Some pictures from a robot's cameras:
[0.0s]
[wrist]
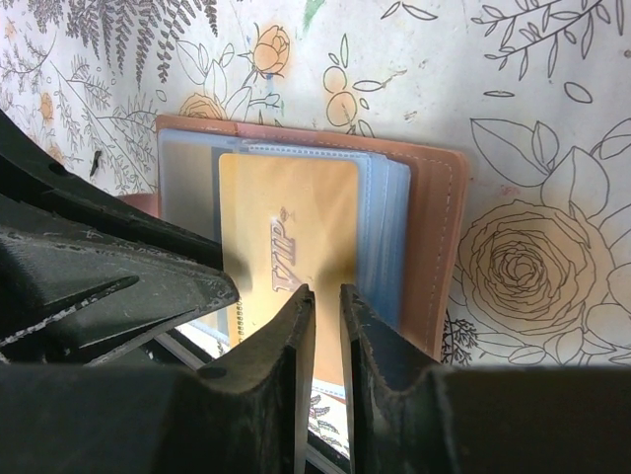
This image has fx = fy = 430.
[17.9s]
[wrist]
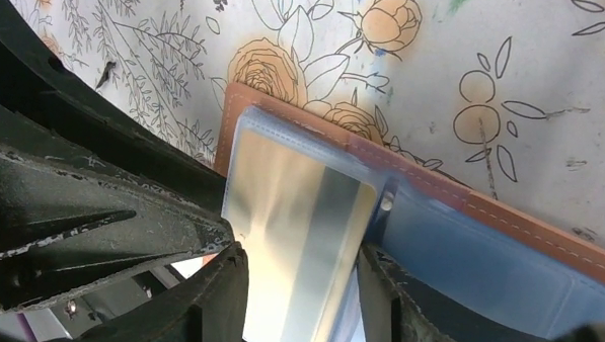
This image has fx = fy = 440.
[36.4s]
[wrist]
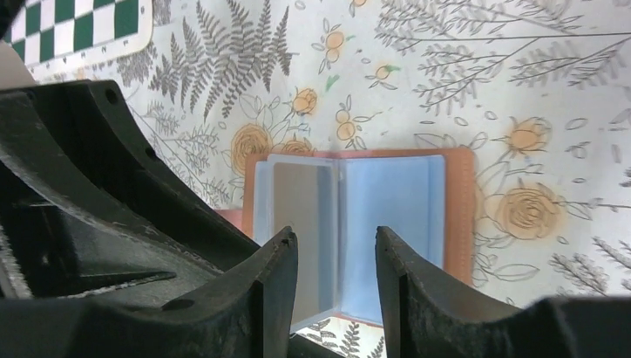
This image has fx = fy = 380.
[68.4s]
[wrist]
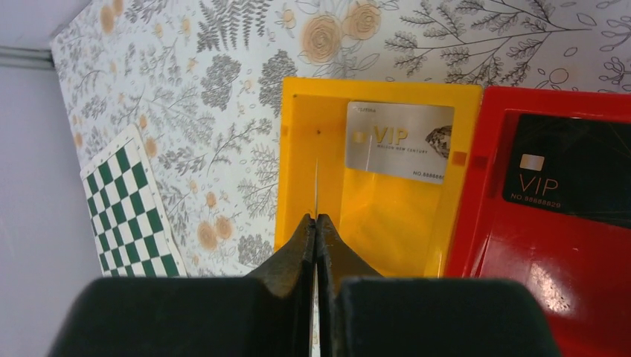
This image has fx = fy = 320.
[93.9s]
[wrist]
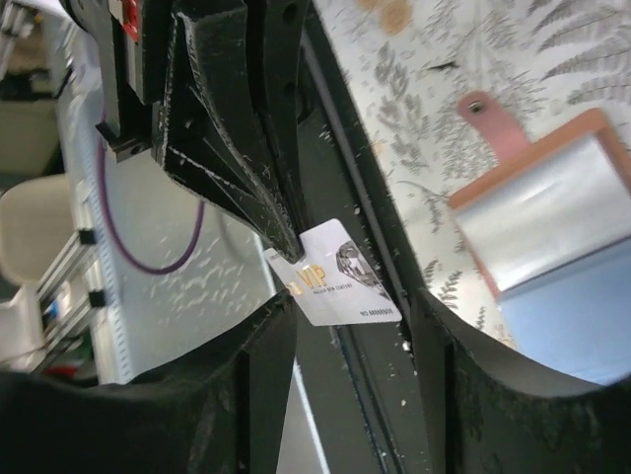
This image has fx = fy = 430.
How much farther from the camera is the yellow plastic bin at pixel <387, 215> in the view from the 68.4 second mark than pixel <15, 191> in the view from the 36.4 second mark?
12.6 cm

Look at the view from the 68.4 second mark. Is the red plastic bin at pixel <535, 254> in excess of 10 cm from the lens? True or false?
true

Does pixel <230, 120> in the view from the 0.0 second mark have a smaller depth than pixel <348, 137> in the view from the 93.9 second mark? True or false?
true

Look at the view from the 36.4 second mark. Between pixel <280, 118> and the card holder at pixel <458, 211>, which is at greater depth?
pixel <280, 118>

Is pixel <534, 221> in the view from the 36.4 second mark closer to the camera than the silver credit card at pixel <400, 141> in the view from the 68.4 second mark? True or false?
true

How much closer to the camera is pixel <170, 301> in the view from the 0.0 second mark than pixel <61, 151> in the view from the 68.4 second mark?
52.5 cm

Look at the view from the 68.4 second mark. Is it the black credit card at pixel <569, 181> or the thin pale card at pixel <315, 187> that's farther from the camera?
the thin pale card

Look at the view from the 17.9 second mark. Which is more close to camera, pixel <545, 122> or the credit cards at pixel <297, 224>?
pixel <545, 122>

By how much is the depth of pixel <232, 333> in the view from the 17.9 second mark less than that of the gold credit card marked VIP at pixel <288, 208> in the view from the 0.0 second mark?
3.7 cm

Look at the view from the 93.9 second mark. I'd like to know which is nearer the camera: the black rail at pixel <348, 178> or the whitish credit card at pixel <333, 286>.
the whitish credit card

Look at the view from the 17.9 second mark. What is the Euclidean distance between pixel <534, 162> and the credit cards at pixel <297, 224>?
7.9 cm

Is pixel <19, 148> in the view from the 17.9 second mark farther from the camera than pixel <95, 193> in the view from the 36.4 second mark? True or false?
false

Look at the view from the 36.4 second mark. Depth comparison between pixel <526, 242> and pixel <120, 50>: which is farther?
pixel <120, 50>

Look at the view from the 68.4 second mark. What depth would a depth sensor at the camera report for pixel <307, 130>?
22.4 cm

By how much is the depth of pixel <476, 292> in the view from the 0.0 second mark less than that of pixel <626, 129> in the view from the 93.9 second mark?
9.1 cm

